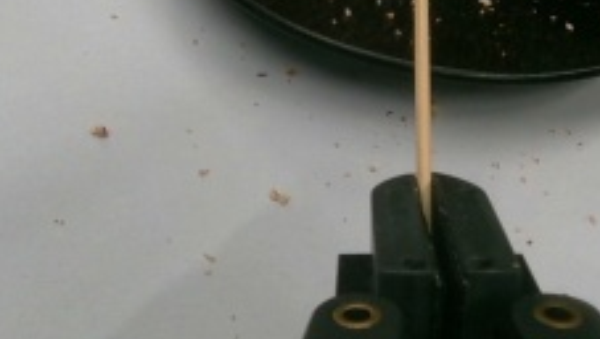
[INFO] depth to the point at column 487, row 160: 17 cm
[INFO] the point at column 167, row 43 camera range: 19 cm
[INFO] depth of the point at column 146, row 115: 17 cm
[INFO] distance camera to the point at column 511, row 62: 16 cm
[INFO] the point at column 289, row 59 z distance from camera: 19 cm
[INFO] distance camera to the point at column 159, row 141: 17 cm
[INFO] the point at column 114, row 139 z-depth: 17 cm
